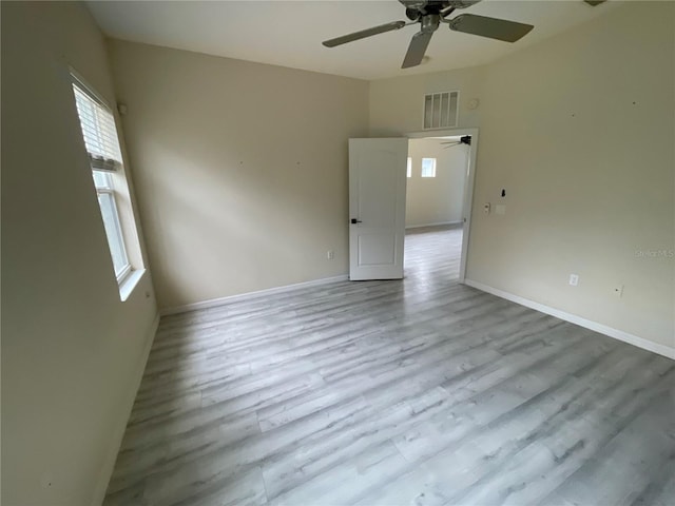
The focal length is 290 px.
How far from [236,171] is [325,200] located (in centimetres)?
120

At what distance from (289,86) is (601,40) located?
9.68ft

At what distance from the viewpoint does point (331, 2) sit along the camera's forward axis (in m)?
2.09

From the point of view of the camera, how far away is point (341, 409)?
6.24 feet

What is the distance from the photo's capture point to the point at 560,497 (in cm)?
135

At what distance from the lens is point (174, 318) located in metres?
3.21

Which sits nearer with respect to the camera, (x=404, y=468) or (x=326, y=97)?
(x=404, y=468)

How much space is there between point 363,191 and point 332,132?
2.84ft

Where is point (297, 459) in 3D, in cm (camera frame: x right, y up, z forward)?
(-22, -112, 158)

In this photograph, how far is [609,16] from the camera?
235cm

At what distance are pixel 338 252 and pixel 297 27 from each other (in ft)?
8.60

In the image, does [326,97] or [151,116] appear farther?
[326,97]

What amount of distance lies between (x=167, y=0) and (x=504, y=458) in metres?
3.58

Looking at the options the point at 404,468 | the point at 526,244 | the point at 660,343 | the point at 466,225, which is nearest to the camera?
the point at 404,468

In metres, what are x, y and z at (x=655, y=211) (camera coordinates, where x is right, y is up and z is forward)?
(2.52, 0.33, 2.29)

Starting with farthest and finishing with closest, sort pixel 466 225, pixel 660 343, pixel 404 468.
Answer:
pixel 466 225
pixel 660 343
pixel 404 468

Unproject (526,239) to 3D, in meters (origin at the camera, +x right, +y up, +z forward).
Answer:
(2.12, 0.15, 3.25)

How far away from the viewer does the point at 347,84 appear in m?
3.76

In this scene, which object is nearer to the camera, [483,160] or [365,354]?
[365,354]

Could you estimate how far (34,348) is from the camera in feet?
3.54

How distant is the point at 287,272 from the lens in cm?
390

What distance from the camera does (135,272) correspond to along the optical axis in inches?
108

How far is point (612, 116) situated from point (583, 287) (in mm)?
1534
